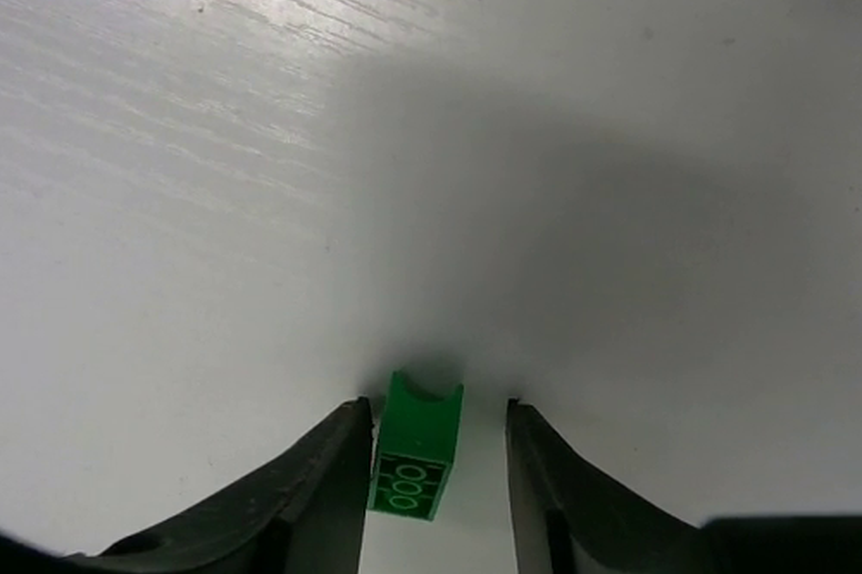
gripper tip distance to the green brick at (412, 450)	16 mm.
